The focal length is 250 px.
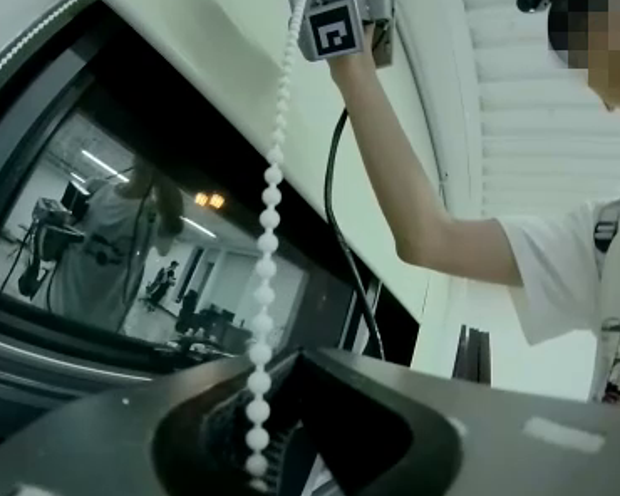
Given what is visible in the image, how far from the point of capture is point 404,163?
30.3 centimetres

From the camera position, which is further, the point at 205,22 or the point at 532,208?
the point at 532,208

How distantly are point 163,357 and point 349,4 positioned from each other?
46.6 cm

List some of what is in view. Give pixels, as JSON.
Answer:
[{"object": "chain", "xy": [270, 218]}]

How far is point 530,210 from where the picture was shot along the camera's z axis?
195.0 cm

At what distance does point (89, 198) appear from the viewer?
21.8 centimetres

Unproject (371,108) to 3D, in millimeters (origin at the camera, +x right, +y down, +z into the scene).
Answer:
(77, -172, 280)

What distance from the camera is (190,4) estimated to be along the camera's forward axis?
199 millimetres

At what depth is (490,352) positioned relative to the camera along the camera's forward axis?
230.6 centimetres

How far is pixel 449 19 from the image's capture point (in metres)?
0.810

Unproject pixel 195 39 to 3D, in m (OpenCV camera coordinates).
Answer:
(-0.131, -0.237, 0.217)

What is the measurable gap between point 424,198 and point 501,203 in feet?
7.906

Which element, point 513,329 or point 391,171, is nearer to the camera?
point 391,171

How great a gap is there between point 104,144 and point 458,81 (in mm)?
1564

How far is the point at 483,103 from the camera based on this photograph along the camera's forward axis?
129.7cm

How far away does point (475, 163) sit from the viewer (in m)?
1.617

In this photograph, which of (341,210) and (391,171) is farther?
(341,210)

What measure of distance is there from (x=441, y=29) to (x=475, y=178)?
3.953 ft
